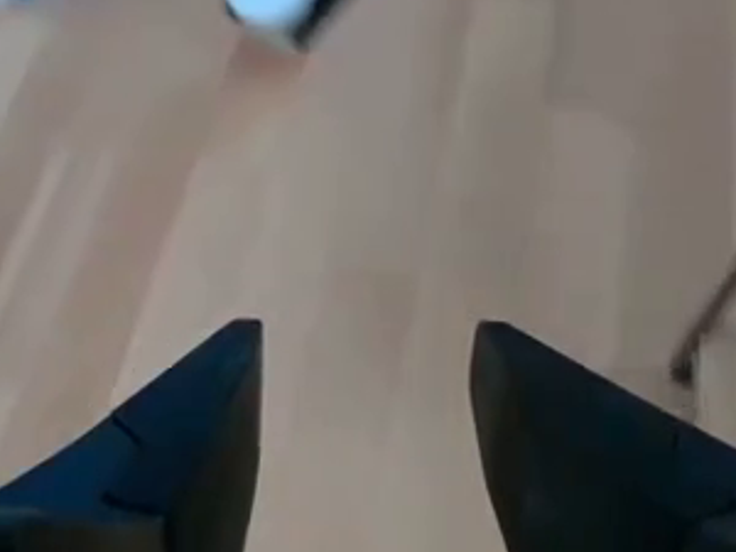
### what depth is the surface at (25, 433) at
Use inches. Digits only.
15.5

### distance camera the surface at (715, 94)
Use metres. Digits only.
0.427

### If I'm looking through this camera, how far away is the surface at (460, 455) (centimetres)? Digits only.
36.4

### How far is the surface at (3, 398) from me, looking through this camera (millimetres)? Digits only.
403

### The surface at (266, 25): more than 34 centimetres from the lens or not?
No.

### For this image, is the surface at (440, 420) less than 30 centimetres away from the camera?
No.

